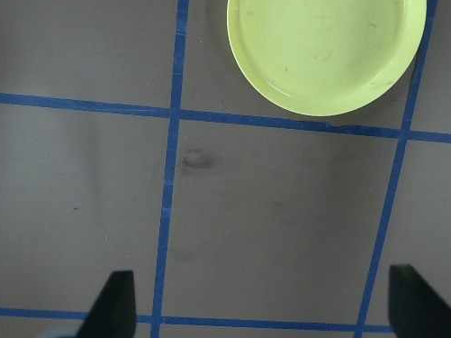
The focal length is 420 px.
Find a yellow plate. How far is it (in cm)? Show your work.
Position in the image: (327, 8)
Endpoints: (227, 11), (426, 11)
Size in pixels = 426 − 227 = 199 px
Actual size ≈ 18.5 cm
Distance from the camera = focal length × actual size ÷ size in pixels = 420 × 18.5 ÷ 199 = 39.0 cm
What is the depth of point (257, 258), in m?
0.457
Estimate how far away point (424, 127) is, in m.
0.433
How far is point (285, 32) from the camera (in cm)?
39.4
